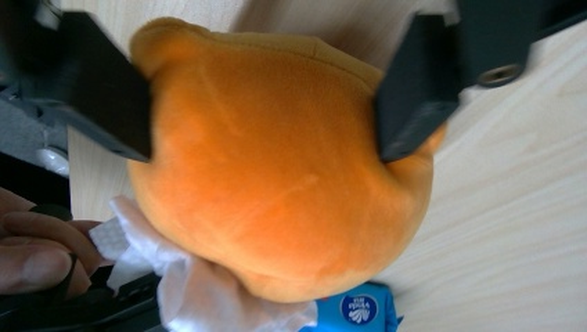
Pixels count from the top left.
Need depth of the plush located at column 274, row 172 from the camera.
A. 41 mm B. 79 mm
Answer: B
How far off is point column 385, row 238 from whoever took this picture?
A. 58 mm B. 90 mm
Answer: B
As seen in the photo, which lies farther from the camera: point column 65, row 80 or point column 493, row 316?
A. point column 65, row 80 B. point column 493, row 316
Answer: B
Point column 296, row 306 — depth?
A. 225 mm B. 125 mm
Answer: B
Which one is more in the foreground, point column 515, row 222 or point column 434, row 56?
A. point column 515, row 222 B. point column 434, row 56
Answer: B
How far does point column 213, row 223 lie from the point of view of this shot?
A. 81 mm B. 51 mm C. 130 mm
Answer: A
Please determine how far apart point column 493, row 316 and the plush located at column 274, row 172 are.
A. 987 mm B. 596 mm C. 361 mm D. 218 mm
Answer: C
